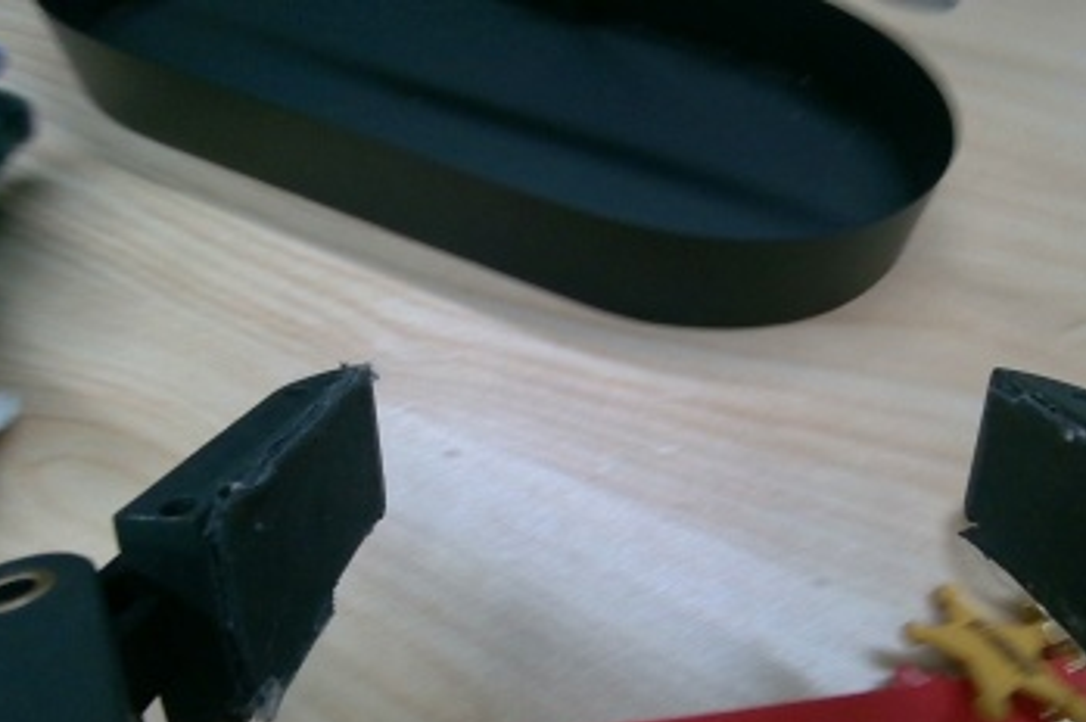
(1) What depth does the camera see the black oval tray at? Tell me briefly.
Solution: Looks like 21.9 centimetres.
